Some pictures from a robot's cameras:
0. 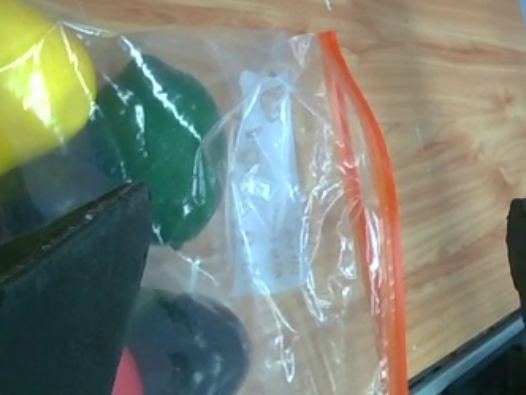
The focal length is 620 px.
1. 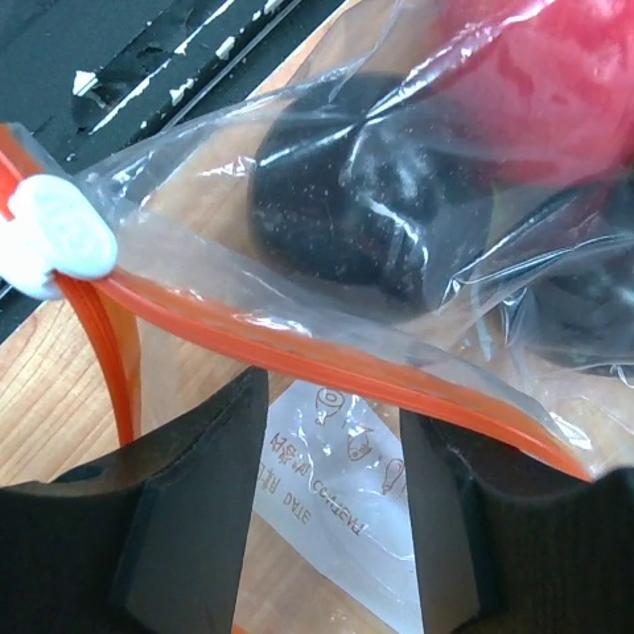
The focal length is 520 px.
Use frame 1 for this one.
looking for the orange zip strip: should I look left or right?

left

